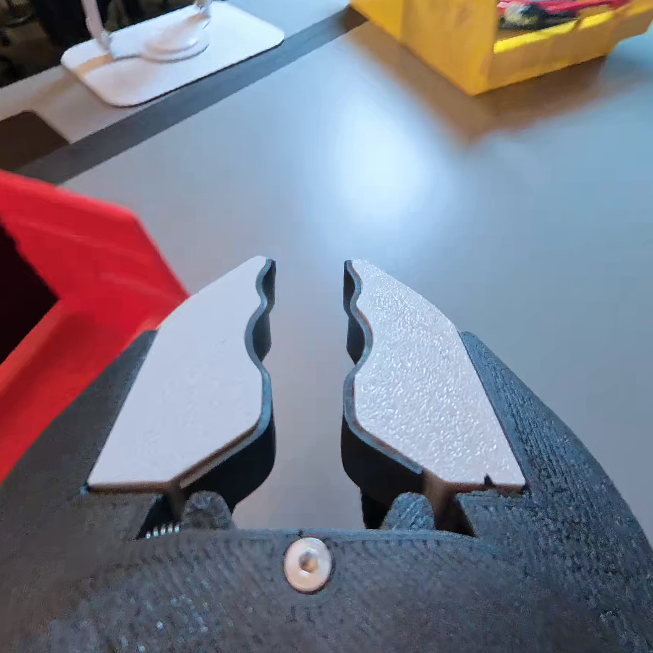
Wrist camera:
### How far away from the viewer does pixel (431, 133) sit, in cm?
About 35.7 centimetres from the camera.

### Estimate the distance between the camera and pixel (382, 435). In cm, please.
That's 7.3 centimetres.

### Estimate the true distance between pixel (431, 133) and pixel (123, 501). In cm, please.
Approximately 38.1 centimetres.

